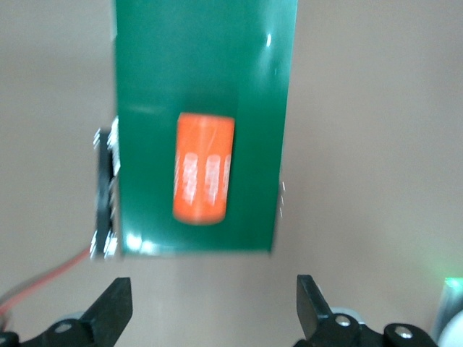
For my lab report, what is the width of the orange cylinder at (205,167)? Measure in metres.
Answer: 0.048 m or so.
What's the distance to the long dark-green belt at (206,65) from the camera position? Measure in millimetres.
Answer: 237 mm from the camera.
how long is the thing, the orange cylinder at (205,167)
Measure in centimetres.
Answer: My estimate is 10.0 cm.
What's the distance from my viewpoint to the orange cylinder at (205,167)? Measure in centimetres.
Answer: Its depth is about 24.1 cm.
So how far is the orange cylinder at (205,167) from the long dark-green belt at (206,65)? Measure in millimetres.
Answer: Roughly 86 mm in a straight line.
